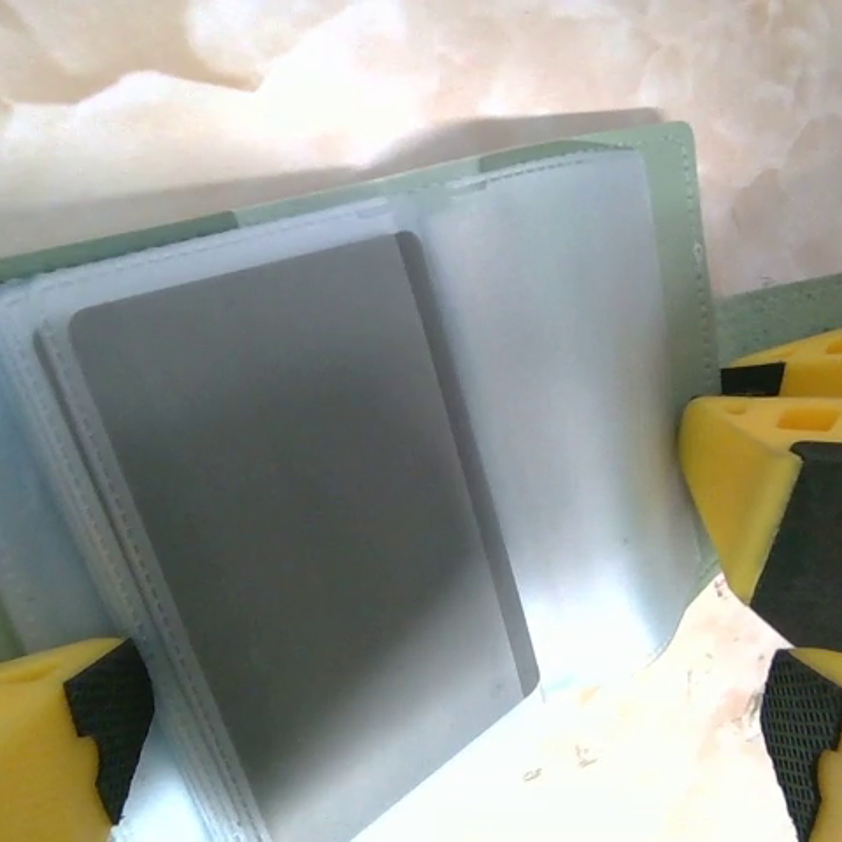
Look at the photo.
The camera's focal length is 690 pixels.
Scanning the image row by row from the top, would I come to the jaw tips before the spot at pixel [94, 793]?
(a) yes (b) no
a
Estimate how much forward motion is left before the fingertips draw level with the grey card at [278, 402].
19 mm
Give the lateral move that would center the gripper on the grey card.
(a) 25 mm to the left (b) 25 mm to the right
a
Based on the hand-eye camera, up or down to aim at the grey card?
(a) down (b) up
b
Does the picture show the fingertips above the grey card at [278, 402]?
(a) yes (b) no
b
